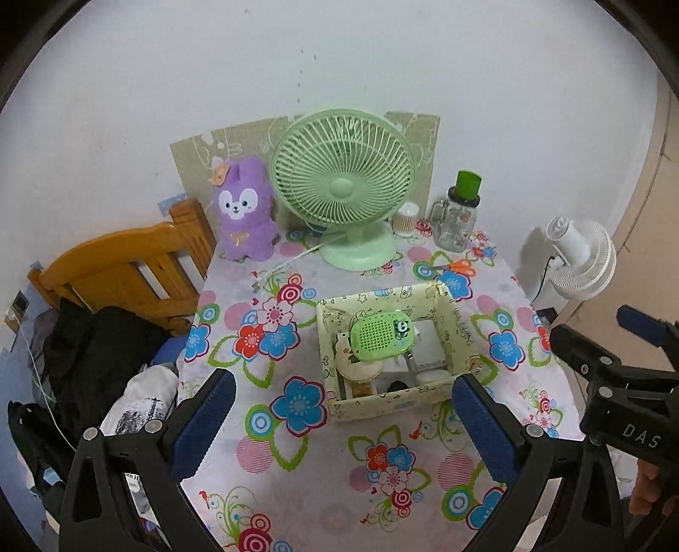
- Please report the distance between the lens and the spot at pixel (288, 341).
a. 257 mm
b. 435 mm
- b
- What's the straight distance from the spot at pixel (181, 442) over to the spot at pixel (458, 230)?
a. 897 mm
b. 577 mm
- b
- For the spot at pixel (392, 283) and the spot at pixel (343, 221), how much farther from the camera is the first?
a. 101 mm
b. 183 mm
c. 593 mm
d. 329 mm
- a
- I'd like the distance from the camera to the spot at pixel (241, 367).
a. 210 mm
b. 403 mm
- b
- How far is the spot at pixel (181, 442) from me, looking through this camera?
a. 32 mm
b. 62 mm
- b
